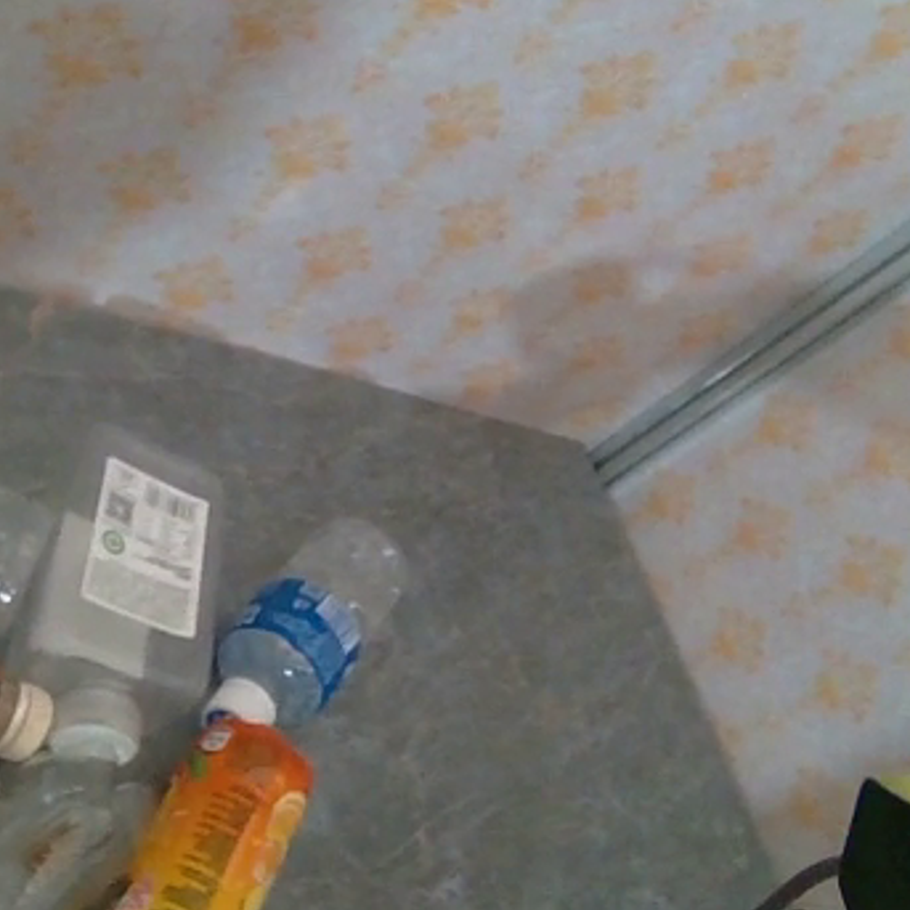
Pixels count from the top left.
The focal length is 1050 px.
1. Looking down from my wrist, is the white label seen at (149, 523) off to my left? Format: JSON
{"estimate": true}
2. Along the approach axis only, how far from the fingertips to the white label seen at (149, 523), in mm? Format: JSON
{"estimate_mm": 378}
